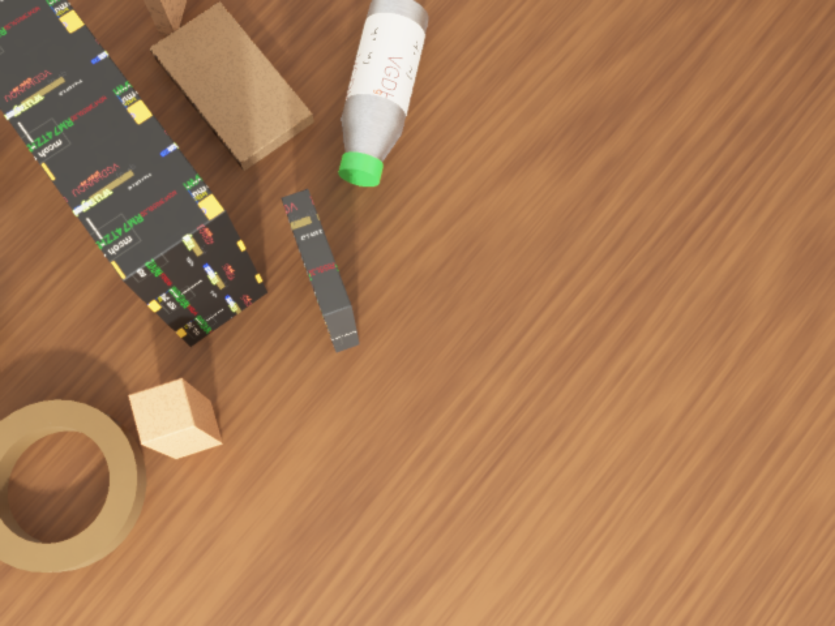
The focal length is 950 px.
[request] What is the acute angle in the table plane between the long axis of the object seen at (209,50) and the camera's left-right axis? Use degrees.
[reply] 52
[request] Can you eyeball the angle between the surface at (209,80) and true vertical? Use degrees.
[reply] 90
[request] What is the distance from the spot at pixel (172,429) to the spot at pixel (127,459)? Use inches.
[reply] 3.2
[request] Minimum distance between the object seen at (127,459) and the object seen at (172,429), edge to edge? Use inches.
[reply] 0.8
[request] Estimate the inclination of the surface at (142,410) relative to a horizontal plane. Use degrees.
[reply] 0
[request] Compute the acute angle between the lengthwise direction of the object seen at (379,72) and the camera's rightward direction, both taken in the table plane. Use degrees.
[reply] 78
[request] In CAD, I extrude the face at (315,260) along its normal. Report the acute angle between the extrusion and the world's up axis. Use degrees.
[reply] 0
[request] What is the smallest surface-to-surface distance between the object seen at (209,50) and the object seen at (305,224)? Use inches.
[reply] 3.0
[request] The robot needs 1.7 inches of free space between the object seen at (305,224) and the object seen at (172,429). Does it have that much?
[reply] yes
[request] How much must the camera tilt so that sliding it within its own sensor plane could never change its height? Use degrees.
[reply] 14
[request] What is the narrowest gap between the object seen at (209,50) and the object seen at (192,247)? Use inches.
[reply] 1.5
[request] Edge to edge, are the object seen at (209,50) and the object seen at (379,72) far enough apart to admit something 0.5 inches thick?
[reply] yes
